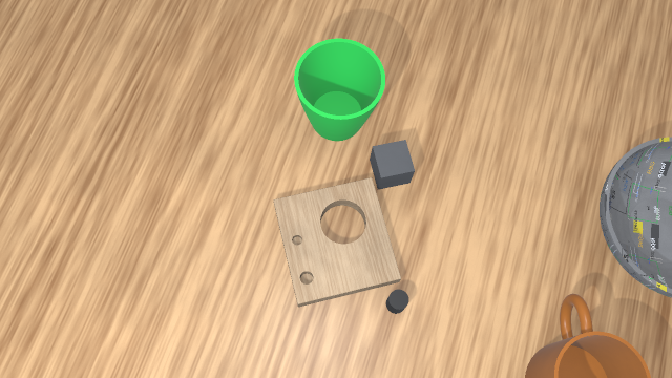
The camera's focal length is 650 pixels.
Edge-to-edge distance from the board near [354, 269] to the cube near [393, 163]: 0.005 m
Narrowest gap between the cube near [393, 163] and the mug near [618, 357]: 0.176 m
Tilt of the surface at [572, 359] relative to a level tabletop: 0°
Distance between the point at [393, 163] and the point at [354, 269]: 0.108 m
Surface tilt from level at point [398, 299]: 0°
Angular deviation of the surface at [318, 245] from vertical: 90°
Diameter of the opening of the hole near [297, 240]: 0.010 m
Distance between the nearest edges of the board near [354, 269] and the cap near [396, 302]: 0.010 m
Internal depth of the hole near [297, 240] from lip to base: 0.007 m
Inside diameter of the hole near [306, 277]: 0.012 m
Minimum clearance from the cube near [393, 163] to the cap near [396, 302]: 0.105 m
